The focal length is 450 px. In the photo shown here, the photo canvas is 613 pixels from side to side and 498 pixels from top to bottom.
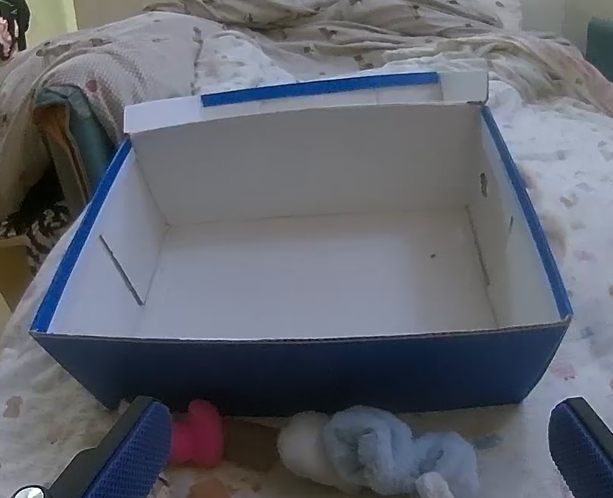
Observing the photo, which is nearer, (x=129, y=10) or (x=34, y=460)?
(x=34, y=460)

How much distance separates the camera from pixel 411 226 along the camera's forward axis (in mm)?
442

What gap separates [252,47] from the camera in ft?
3.92

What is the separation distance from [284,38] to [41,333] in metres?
1.55

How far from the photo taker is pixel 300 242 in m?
0.45

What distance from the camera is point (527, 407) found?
28.9 centimetres

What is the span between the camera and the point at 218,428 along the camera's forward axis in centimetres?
28.4

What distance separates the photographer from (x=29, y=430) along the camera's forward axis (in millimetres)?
318

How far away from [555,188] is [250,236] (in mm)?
420

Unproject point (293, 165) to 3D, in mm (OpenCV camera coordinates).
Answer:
(-13, -79, 428)

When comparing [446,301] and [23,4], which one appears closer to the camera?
[446,301]

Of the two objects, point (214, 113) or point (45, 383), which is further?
point (214, 113)

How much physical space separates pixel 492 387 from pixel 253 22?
163.7 centimetres

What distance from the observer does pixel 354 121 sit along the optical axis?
39.0cm

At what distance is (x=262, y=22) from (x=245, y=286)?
4.769 feet

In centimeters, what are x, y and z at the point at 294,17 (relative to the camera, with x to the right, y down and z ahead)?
(-6.6, -86.4, 153.9)

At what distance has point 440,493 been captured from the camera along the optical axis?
205 mm

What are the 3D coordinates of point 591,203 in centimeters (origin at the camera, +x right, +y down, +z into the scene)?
(37.3, -6.5, 51.3)

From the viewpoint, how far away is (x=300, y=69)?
140.0 cm

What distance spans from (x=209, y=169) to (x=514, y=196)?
0.928 feet

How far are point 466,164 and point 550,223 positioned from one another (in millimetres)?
100

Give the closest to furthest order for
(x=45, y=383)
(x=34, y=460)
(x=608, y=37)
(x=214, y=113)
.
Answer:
(x=34, y=460) < (x=45, y=383) < (x=214, y=113) < (x=608, y=37)

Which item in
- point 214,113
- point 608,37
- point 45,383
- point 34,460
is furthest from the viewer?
point 608,37
